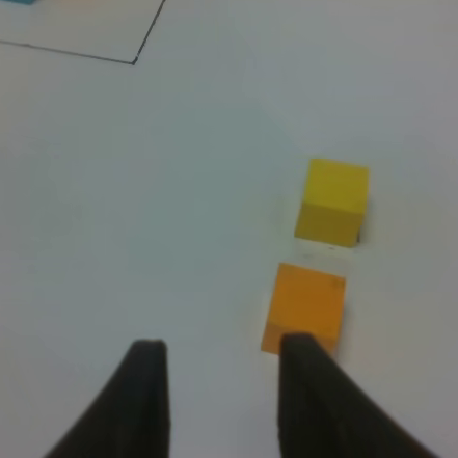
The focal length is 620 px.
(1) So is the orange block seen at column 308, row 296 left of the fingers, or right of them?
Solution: My answer: right.
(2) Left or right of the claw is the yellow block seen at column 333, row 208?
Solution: The yellow block seen at column 333, row 208? right.
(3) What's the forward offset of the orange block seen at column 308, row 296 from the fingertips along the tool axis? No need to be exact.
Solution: 218 millimetres or so.
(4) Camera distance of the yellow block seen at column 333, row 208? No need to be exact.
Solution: 402 millimetres, roughly.
